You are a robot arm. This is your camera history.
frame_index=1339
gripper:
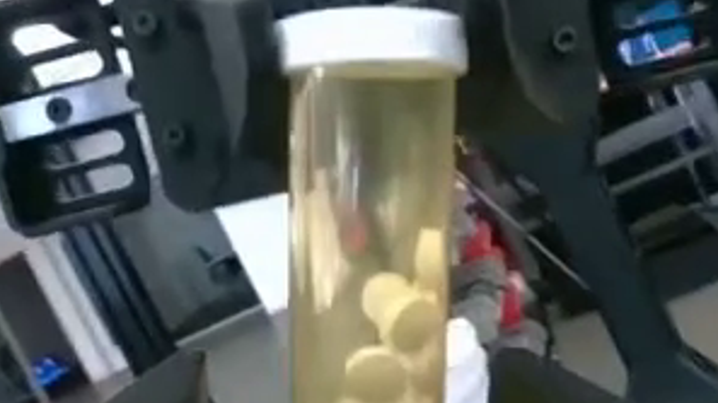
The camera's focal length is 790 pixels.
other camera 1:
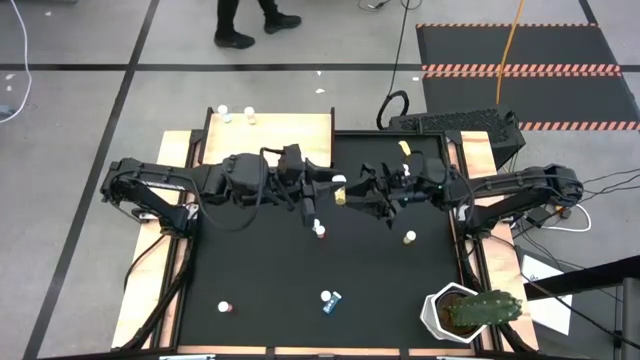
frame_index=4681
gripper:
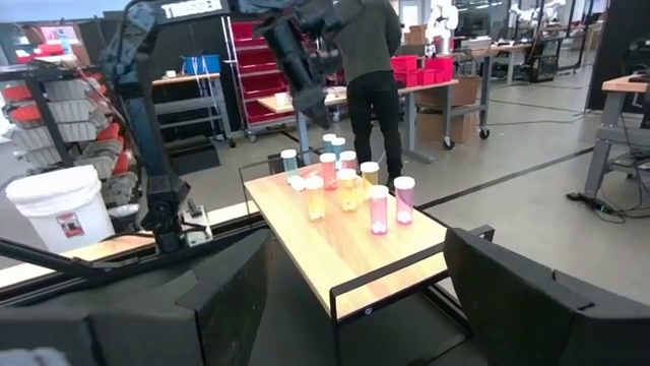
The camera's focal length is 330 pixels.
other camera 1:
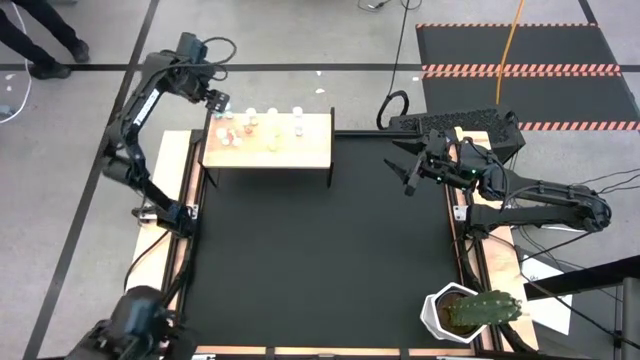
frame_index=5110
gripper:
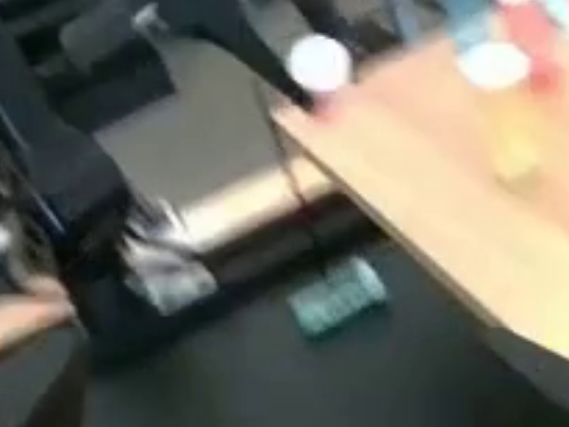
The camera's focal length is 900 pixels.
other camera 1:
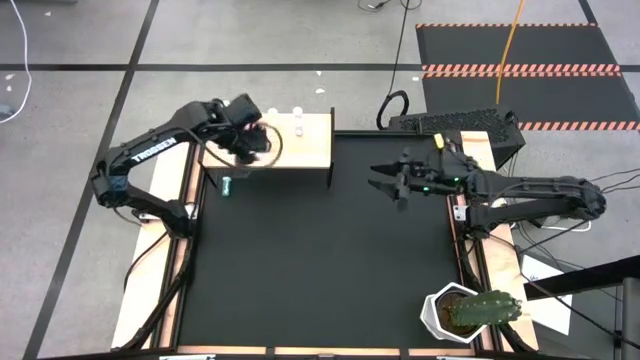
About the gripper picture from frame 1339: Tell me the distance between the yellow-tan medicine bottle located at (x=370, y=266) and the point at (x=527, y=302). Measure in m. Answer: 3.595
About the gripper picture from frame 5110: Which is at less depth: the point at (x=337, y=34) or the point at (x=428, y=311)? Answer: point at (x=337, y=34)
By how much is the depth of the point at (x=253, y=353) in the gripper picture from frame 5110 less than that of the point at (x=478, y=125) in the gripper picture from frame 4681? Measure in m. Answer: 3.127
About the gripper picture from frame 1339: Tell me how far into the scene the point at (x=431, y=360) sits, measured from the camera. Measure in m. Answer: 0.105
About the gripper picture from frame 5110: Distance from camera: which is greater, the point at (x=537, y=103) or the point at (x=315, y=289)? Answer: point at (x=315, y=289)
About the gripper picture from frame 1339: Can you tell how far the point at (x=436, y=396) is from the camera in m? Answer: 0.105
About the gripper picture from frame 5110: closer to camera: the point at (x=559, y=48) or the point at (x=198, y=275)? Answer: point at (x=559, y=48)
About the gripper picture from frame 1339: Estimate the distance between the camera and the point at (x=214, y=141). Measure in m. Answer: 0.169
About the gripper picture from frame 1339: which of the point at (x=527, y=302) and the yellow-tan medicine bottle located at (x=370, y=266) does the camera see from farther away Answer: point at (x=527, y=302)
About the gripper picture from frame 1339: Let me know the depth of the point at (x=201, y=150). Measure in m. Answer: 0.171
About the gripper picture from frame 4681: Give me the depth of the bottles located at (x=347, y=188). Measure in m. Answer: 0.481
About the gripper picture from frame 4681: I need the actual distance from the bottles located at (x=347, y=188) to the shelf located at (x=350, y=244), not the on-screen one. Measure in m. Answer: 0.096
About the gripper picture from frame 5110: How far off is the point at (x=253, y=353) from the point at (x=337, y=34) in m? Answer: 0.274
